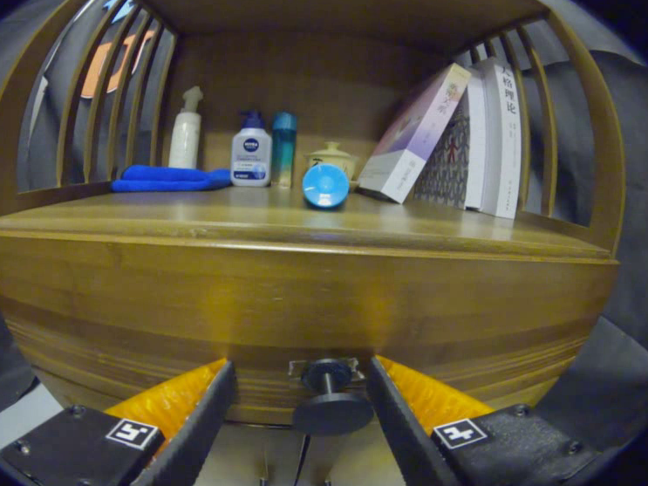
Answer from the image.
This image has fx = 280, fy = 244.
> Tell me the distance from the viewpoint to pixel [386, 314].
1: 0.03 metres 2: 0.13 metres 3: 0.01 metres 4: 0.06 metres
2
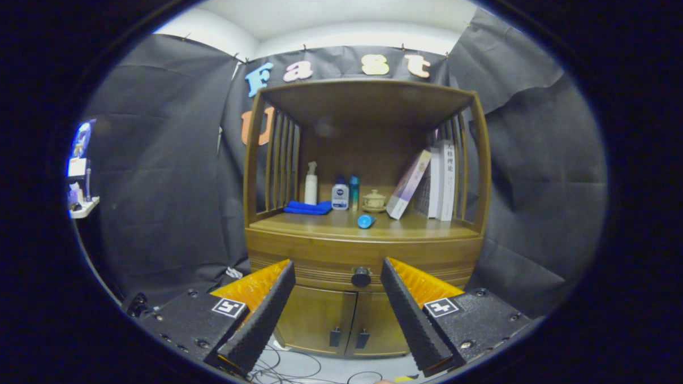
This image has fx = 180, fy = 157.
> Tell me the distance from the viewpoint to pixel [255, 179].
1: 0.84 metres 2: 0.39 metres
2
